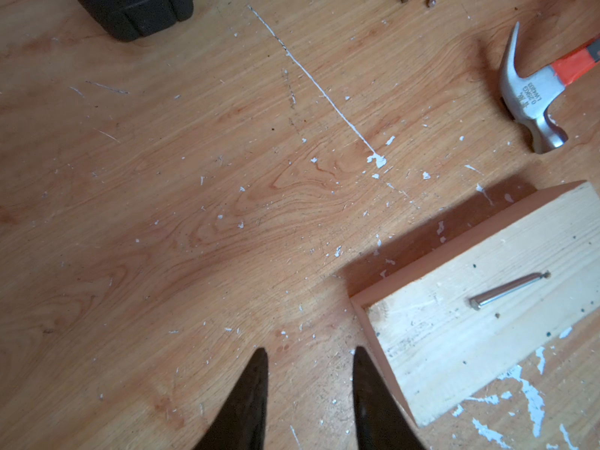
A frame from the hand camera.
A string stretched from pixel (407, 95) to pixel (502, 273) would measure 160 mm.
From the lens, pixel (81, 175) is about 204 mm away.
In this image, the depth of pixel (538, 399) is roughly 206 mm.
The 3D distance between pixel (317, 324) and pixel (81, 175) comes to 214 mm.
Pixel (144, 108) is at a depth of 211 mm.
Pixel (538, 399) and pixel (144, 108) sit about 398 mm from each other.
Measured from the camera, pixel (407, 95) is 227 mm away.
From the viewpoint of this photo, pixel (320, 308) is 203 mm away.
